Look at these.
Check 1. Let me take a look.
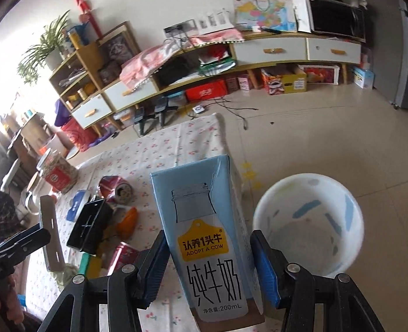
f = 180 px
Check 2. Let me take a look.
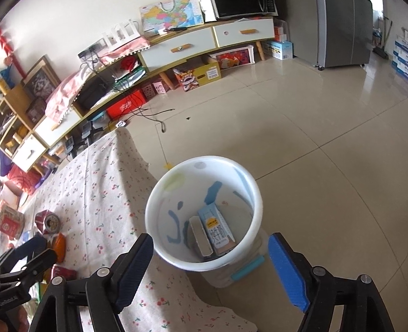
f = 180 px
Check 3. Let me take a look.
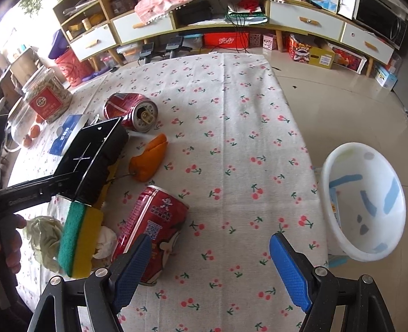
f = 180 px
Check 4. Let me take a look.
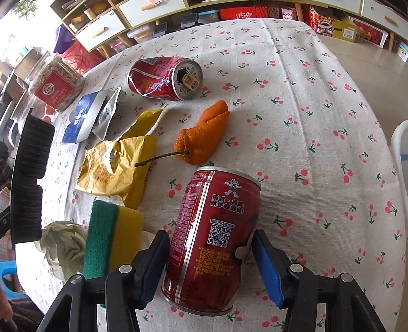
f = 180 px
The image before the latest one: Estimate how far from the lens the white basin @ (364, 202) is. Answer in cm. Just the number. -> 26.2
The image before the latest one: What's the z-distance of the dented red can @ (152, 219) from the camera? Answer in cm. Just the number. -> 14.1
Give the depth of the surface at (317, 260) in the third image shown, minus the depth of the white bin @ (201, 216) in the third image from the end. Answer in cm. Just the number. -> -26.2
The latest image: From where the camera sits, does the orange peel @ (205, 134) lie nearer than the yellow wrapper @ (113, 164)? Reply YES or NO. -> YES.
